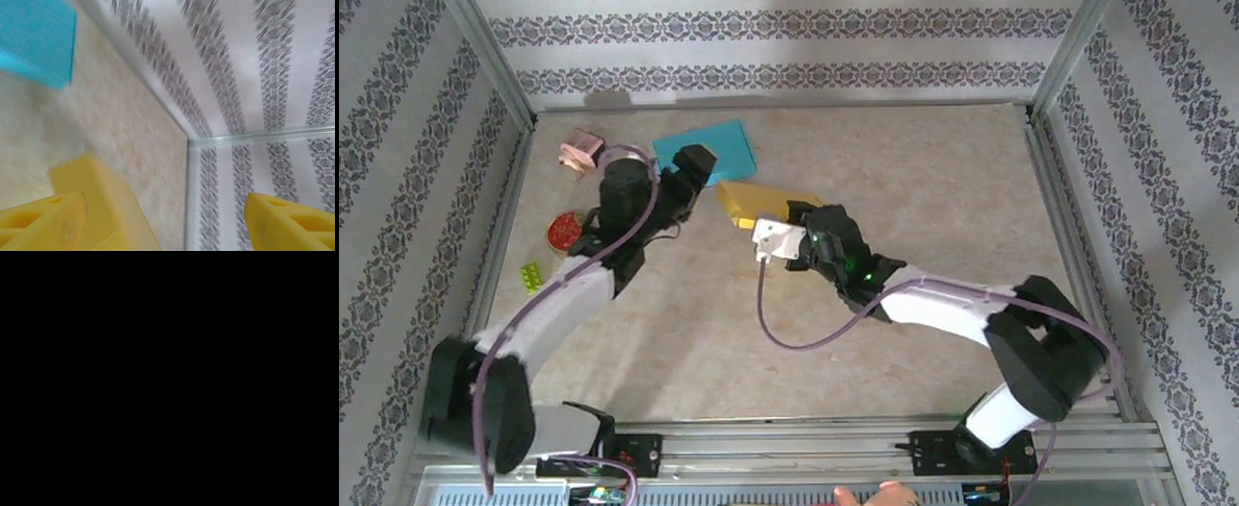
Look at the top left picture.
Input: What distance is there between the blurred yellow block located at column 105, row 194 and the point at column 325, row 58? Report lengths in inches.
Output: Best guess: 23.2in.
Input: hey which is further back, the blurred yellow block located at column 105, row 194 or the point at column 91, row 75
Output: The point at column 91, row 75 is deeper.
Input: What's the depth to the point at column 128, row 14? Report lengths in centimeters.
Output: The depth is 43.1cm.
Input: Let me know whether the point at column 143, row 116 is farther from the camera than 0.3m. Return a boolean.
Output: true
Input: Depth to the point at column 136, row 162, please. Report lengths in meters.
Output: Close to 0.499m.
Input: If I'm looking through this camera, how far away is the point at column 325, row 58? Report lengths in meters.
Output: Around 0.488m.
